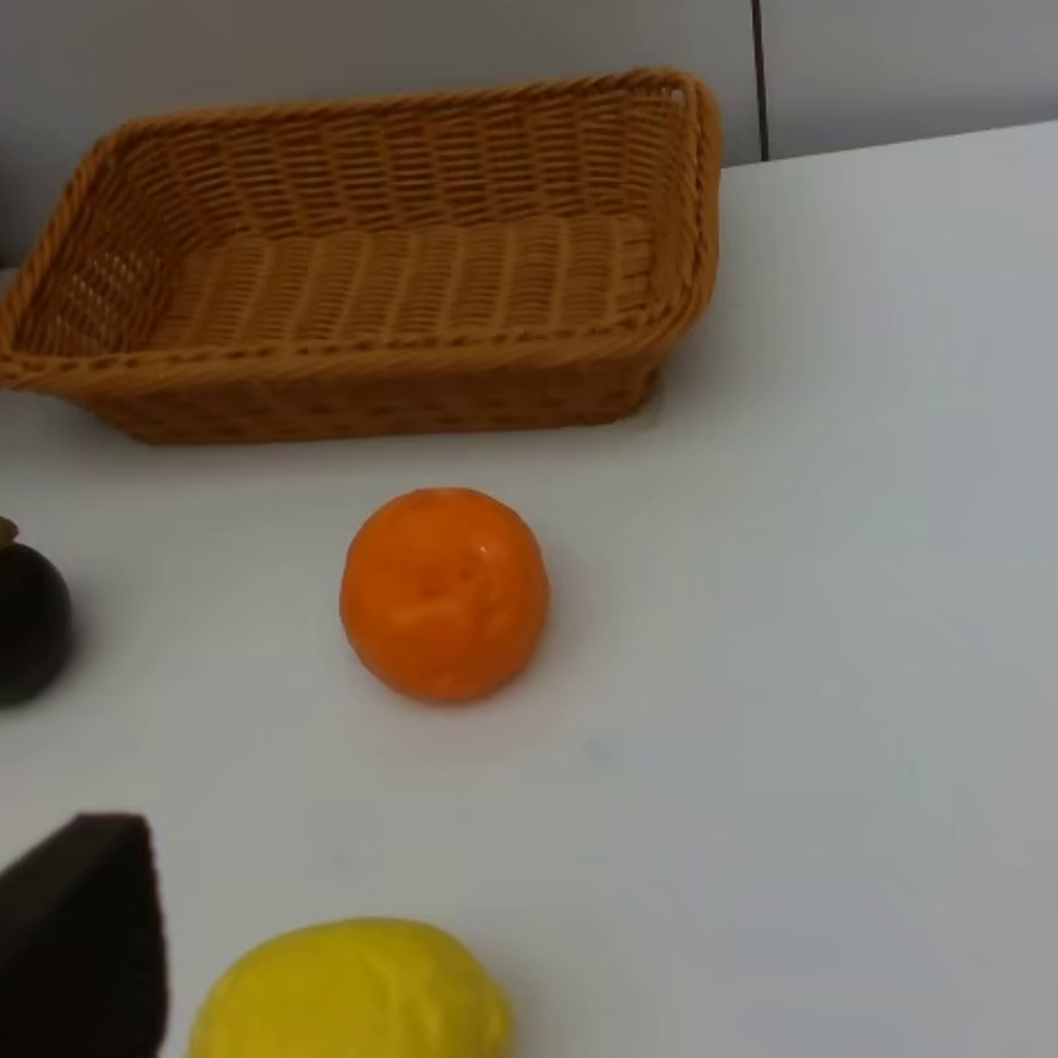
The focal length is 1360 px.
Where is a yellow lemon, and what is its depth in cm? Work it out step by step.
Pixel: (374, 989)
Endpoints: (216, 988), (497, 988)
Apparent span = 497 − 216 = 281 px
Physical span ≈ 7.2 cm
Depth = focal length × physical span ÷ apparent span = 1360 × 7.2 ÷ 281 = 34.8 cm
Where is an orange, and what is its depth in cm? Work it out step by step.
Pixel: (443, 587)
Endpoints: (443, 488), (443, 704)
Apparent span = 704 − 488 = 216 px
Physical span ≈ 7.4 cm
Depth = focal length × physical span ÷ apparent span = 1360 × 7.4 ÷ 216 = 46.6 cm
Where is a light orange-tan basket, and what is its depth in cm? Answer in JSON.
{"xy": [488, 259], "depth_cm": 64.5}
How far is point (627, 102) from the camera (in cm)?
62.1
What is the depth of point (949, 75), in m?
0.661
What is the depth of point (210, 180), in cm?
66.5
